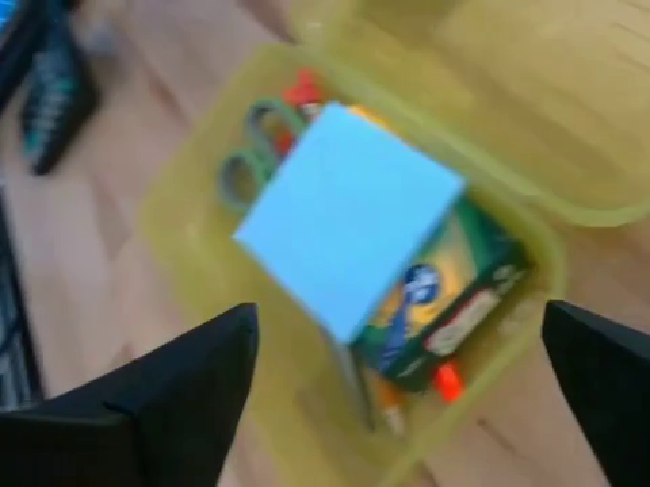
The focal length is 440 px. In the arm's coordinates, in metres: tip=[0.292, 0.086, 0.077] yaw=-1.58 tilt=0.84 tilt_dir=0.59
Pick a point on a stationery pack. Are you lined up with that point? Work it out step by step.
Stationery pack: pixel (446, 305)
Where the gripper would land if it went straight down: (504, 344)
Gap right in the image ≈ -0.011 m
Gap up in the image ≈ 0.012 m
Image right, in the arm's axes = (cos(yaw), sin(yaw)) = (cos(-1.58), sin(-1.58)) = (-0.009, -1.000)
Image up, in the arm's axes = (-sin(yaw), cos(yaw)) = (1.000, -0.009)
Move = gap right × image right + gap up × image up = -0.011 × (-0.009, -1.000) + 0.012 × (1.000, -0.009) = (0.012, 0.011) m
Goal = tip + move = (0.292, 0.086) + (0.012, 0.011) = (0.304, 0.097) m
Distance to move = √(0.012² + 0.011²) = 0.016 m
Lined up (within 0.02 m)? 0.016 < 0.02, so yes
